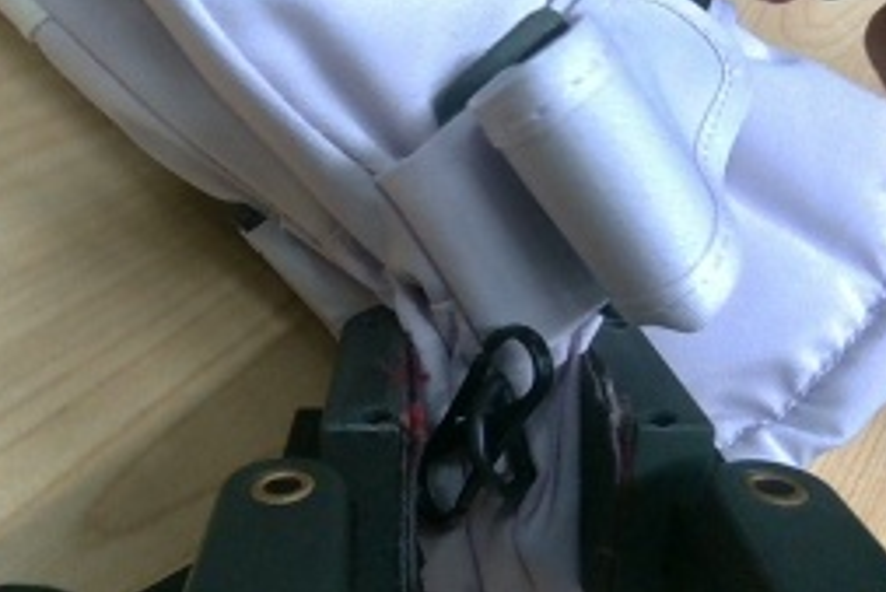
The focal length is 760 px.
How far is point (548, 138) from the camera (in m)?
0.077
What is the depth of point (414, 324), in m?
0.095
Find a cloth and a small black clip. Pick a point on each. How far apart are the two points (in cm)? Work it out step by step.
Cloth: pixel (667, 176), depth ≈ 7.9 cm
Small black clip: pixel (478, 439), depth ≈ 9.1 cm
Gap across the image ≈ 3.4 cm
Depth gap = 9.1 - 7.9 = 1.2 cm
Straight-line distance = √(gap across the image² + depth gap²) = √(3.4² + 1.2²) = 3.6 cm
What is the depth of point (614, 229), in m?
0.079
